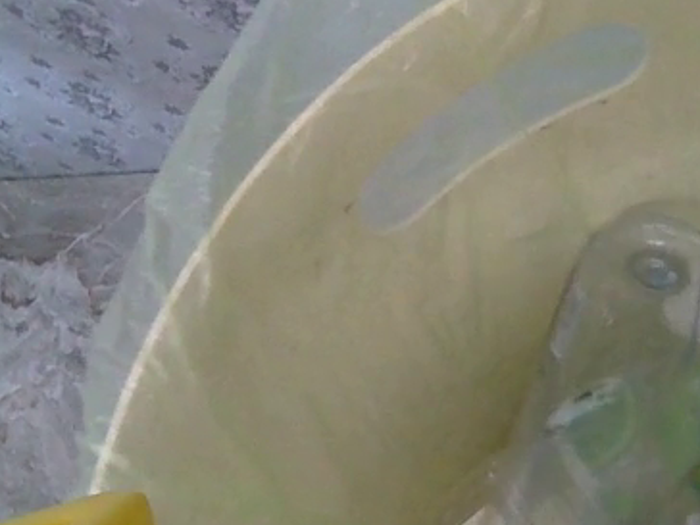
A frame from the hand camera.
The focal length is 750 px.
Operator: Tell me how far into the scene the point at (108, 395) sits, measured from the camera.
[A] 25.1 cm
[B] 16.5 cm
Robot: [B]
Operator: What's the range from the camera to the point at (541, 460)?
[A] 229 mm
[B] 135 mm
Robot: [A]
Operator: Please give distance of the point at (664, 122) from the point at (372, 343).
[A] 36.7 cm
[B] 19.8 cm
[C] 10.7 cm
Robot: [C]
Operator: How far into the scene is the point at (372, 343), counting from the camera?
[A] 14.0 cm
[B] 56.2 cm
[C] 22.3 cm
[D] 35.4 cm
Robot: [C]
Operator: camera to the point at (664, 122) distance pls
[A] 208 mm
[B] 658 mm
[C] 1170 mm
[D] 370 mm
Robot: [A]
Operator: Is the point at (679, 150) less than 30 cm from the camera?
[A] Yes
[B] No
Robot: [A]
